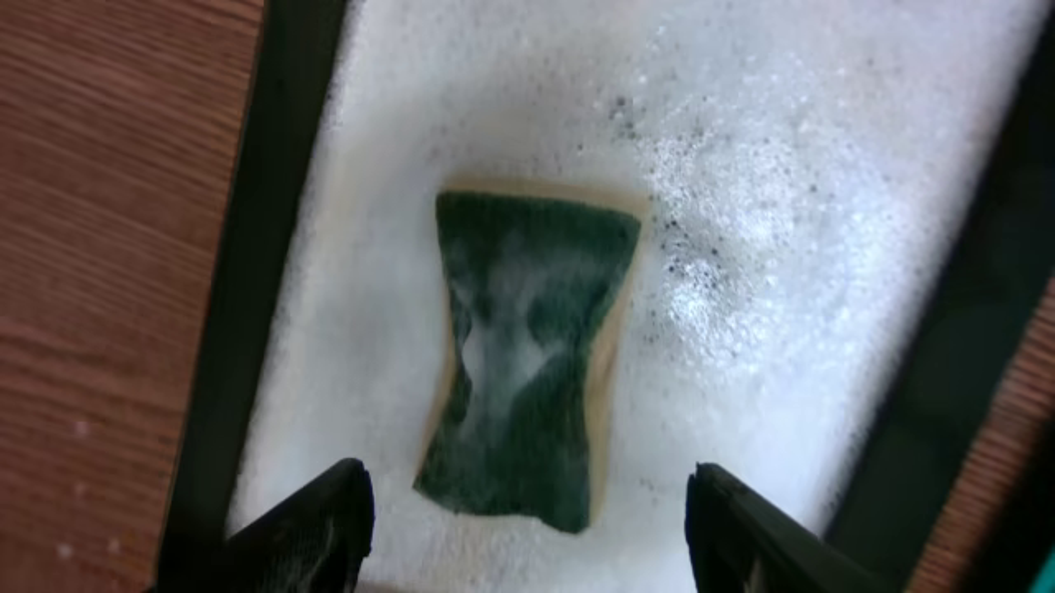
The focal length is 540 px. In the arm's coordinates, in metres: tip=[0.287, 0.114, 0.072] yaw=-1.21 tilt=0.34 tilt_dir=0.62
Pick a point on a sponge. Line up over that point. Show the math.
Sponge: at (528, 356)
Where the gripper would land: (541, 407)
Gap right in the picture ≈ -0.004 m
Gap up in the picture ≈ 0.013 m
Picture right, in the arm's axes = (cos(yaw), sin(yaw)) = (cos(-1.21), sin(-1.21)) = (0.353, -0.936)
Picture up, in the arm's axes = (-sin(yaw), cos(yaw)) = (0.936, 0.353)
Move = gap right × picture right + gap up × picture up = -0.004 × (0.353, -0.936) + 0.013 × (0.936, 0.353) = (0.011, 0.008) m
Target = tip + move = (0.287, 0.114) + (0.011, 0.008) = (0.298, 0.122) m
Distance to move = √(0.011² + 0.008²) = 0.014 m
Lined up before the move (within 0.02 m)? 0.014 < 0.02, so yes
